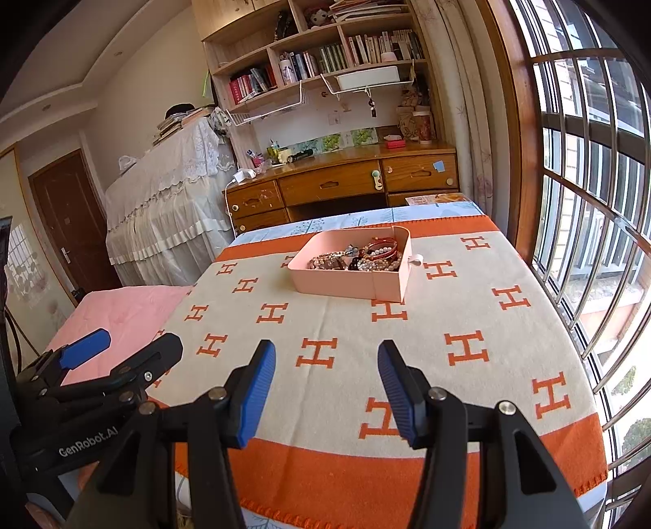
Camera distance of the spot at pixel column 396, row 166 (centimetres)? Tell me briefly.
It's 94.8cm away.

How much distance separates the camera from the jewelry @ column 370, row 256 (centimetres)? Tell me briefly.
Approximately 37.9cm.

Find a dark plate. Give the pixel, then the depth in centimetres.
I don't see any dark plate in this image.

